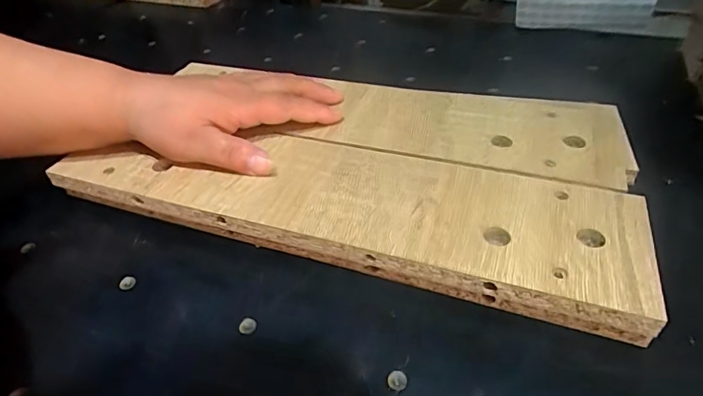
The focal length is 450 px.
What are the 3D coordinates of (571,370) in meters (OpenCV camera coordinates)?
(0.104, 0.082, 0.213)

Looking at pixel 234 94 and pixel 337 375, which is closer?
pixel 337 375

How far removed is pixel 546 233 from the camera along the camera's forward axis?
0.821 ft

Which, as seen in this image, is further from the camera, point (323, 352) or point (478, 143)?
point (478, 143)

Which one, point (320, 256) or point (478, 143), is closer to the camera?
point (320, 256)

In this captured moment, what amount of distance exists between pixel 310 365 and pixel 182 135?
0.17 meters

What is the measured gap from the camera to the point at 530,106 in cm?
36.6

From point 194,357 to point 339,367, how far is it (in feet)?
0.24

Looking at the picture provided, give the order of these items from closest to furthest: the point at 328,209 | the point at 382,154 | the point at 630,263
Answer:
the point at 630,263 → the point at 328,209 → the point at 382,154

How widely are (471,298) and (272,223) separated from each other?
120mm

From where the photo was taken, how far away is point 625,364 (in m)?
0.21

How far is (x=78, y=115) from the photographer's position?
0.29m

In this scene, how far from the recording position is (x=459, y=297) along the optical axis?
0.25 meters

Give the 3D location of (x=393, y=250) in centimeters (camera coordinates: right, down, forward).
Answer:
(2.3, 2.9, 24.2)

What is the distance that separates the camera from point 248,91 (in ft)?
1.07

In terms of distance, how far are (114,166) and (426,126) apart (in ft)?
0.74

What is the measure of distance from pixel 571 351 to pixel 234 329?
172 mm

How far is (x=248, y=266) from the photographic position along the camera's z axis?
27.8cm

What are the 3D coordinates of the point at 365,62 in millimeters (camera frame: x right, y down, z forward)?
(20, -187, 620)

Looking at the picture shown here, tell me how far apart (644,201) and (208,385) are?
0.26 meters

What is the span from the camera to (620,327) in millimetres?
214

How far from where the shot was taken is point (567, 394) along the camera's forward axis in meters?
0.20

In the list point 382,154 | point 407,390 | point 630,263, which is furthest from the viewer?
point 382,154
